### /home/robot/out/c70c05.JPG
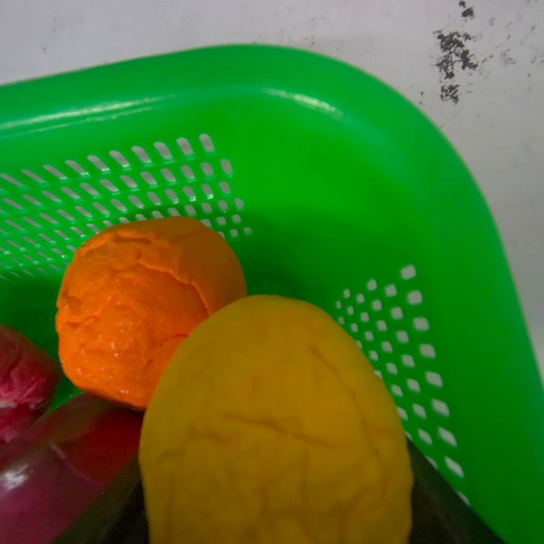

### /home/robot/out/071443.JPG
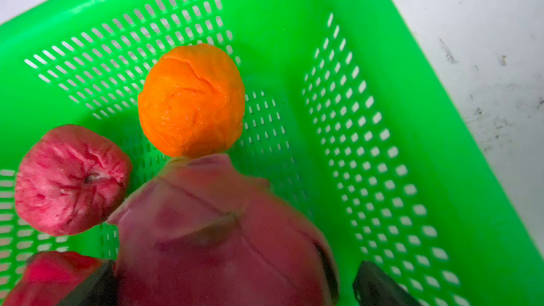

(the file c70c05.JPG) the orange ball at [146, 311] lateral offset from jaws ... 4.3 cm left
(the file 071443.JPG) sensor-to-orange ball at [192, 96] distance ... 13.7 cm
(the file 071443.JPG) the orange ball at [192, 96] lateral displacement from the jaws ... 2.6 cm left
